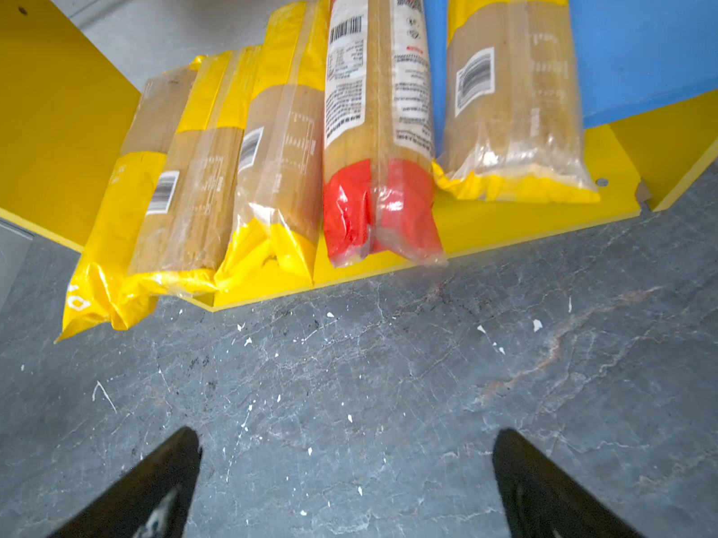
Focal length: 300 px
Prompt: Hey, which is nearer the camera, pixel (28, 246) or pixel (249, 388)?
Response: Pixel (249, 388).

Prompt: Give me the depth of pixel (147, 90). (in centimeters) Round it. Don't use digits.
Response: Thirty-two centimetres.

Prompt: I'd like to know the distance between pixel (249, 388) and pixel (207, 75). (in centimeters) Round it. Don't use digits.
Response: Thirty-two centimetres.

Prompt: For this photo, is pixel (490, 160) or pixel (678, 151) closer to the camera?
Response: Pixel (490, 160).

Prompt: How far back from the lens is pixel (176, 59)? (in centimeters) Round it. Don't use digits.
Response: Forty-five centimetres.

Prompt: Could you check if pixel (207, 75) is closer to the camera than 20 centimetres? Write 1 for yes and 0 for no.
Response: 0

Prompt: what's the real distance pixel (28, 246) to pixel (490, 160)
(in centimeters) Round it. Don't use digits.
Response: One hundred two centimetres.

